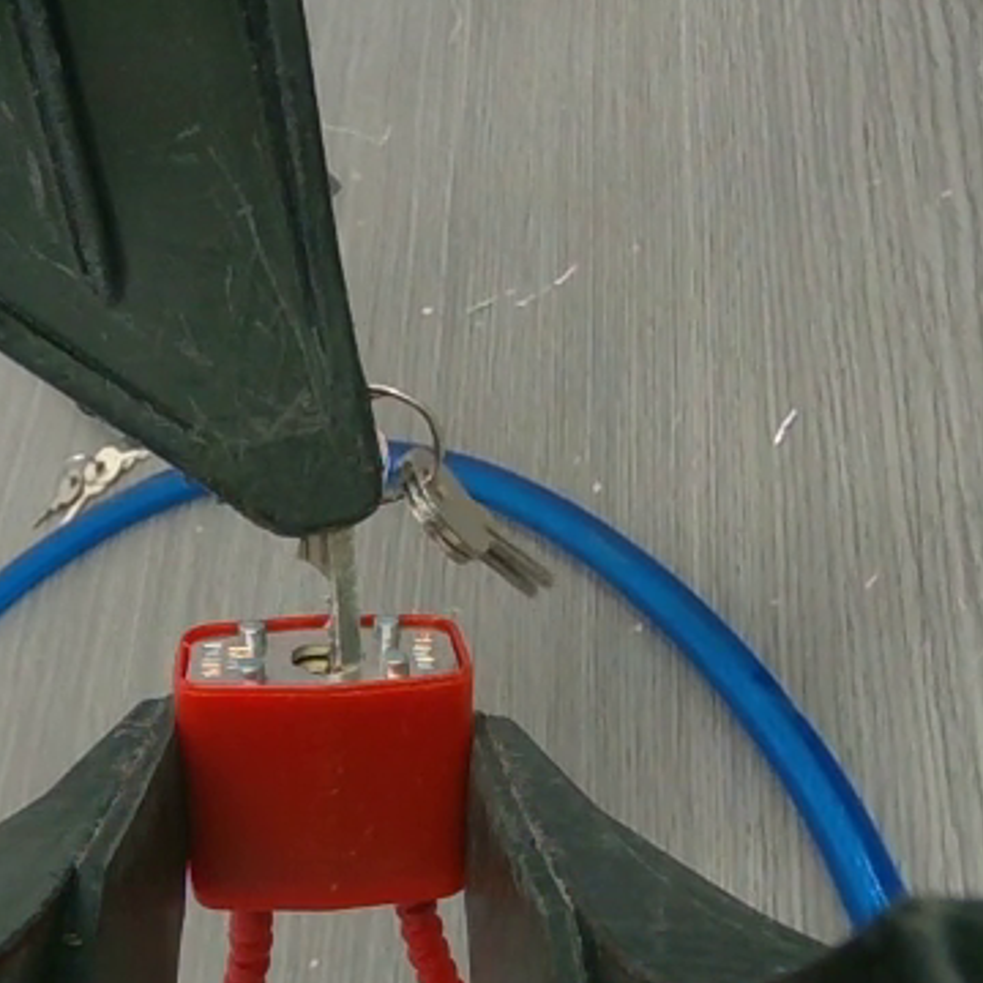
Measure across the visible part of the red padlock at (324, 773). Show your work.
Physical size ≈ 3.4 cm
Endpoints: (321, 617), (328, 906)
Size in the image = √((328 - 321)² + (906 - 617)²) = 289 px
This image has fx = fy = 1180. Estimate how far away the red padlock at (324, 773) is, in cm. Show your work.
Distance from the camera = focal length × physical size / size in the image = 1180 × 3.4 / 289 = 13.9 cm
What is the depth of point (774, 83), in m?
0.339
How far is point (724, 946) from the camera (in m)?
0.075
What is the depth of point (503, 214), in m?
0.387
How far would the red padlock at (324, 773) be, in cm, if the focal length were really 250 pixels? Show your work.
Distance from the camera = focal length × physical size / size in the image = 250 × 3.4 / 289 = 2.9 cm
